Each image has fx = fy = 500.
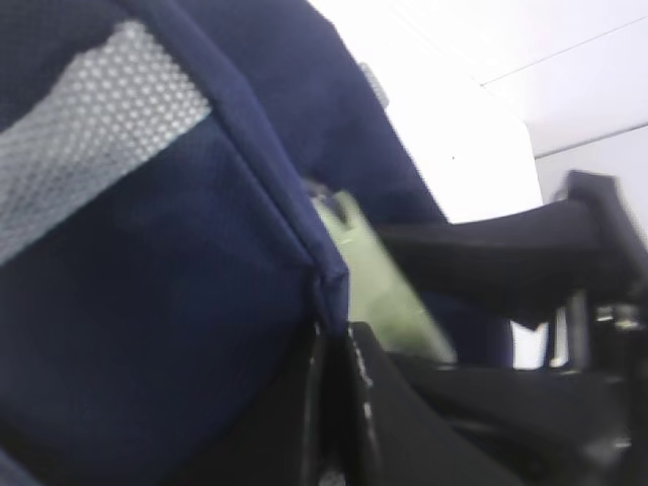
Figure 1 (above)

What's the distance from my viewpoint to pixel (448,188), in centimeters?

About 56.2cm

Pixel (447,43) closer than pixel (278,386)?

No

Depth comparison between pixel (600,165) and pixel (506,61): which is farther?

Pixel (600,165)

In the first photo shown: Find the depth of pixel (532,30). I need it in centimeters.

About 65.3cm

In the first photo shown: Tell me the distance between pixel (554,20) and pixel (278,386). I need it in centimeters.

About 69.6cm

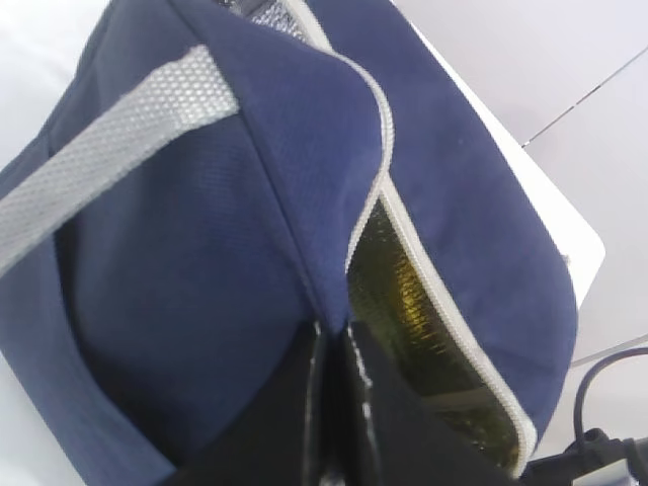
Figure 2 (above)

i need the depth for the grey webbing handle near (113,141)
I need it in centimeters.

About 10.6cm

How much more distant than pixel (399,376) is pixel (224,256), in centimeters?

About 2.4cm

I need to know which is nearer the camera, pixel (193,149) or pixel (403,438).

Pixel (403,438)

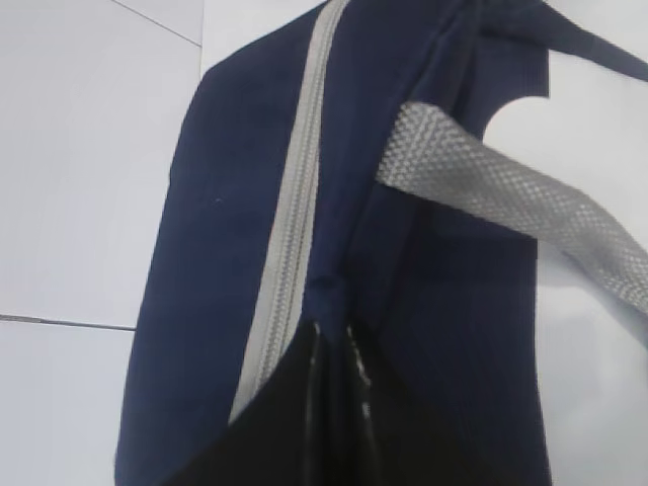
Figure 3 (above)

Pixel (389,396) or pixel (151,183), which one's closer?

Pixel (389,396)

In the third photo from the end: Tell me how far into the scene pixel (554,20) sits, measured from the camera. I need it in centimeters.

About 64.1cm

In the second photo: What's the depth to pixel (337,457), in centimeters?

About 9.8cm

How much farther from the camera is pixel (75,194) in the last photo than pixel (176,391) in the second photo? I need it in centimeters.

36.2cm

